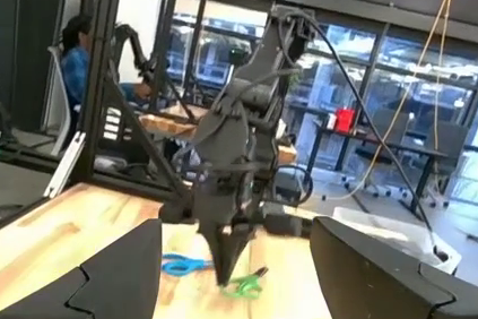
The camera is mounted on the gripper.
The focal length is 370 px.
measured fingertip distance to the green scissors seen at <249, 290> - 17.6 inches
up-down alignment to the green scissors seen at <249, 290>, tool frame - down by 11.2 inches
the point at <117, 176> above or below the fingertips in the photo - above
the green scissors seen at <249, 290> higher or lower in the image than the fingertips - lower
